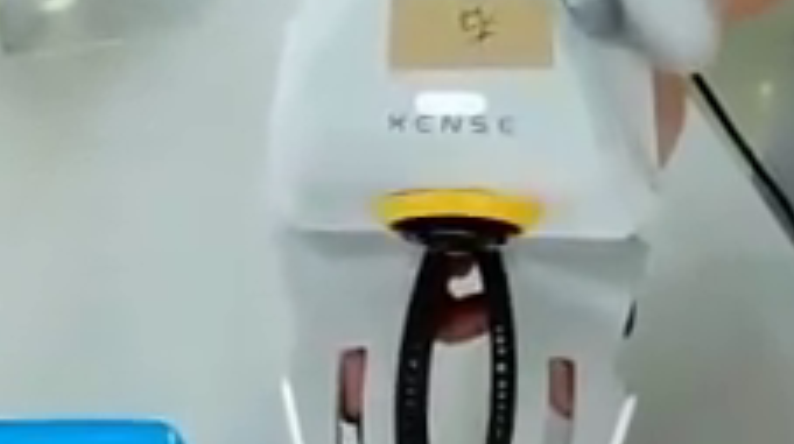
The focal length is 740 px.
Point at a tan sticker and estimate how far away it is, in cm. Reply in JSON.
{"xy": [438, 26], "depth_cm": 10.9}
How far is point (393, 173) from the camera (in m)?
0.112
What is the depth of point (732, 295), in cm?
32.5
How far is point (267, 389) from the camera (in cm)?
29.6
